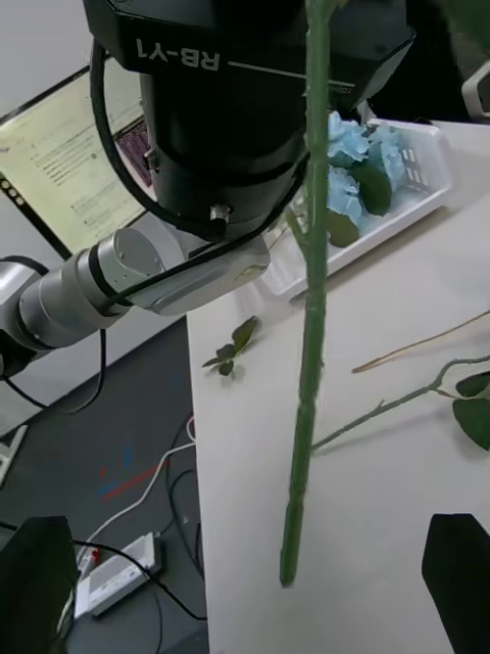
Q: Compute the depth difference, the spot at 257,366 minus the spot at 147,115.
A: about 44.4 cm
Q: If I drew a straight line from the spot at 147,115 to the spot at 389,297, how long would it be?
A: about 46.5 cm
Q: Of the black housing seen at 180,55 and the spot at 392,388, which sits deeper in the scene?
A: the spot at 392,388
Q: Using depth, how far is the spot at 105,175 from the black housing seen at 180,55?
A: about 195.0 cm
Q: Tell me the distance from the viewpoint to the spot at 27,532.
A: about 9.3 cm
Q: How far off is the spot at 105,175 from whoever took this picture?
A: about 188.4 cm
